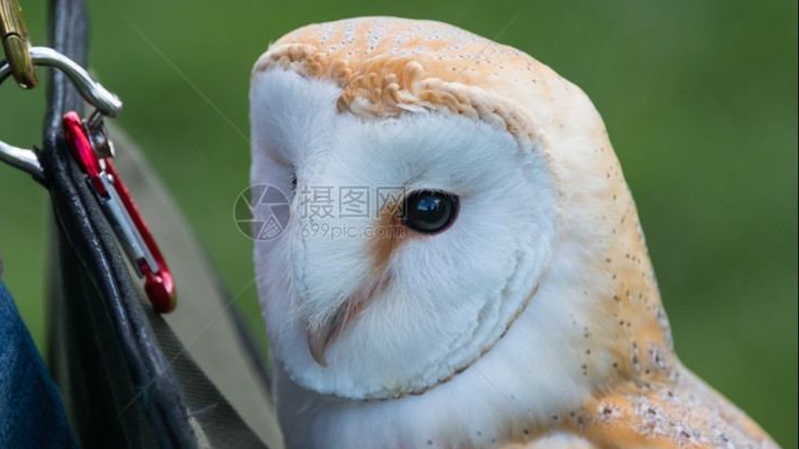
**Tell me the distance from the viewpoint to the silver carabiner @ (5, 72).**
Approximately 28.1 cm.

